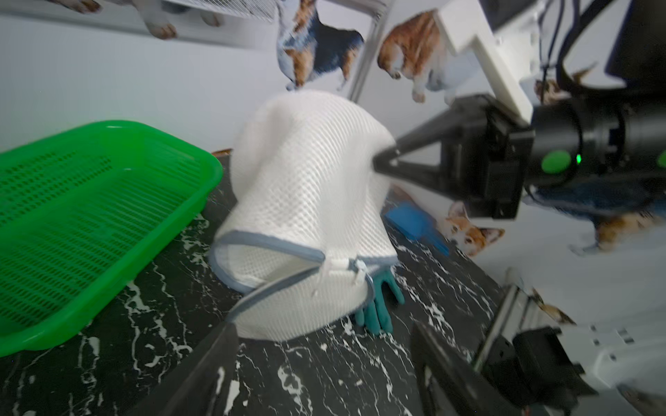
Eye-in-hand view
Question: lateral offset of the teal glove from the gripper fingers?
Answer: 84 mm to the right.

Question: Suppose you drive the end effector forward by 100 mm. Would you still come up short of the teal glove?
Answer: Yep.

